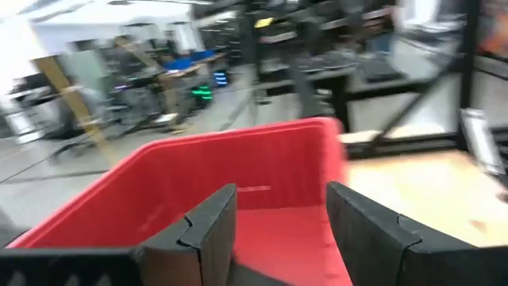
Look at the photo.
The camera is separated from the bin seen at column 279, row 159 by 54 centimeters.
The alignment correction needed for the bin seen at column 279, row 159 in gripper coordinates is 4 centimeters to the right and 16 centimeters down.
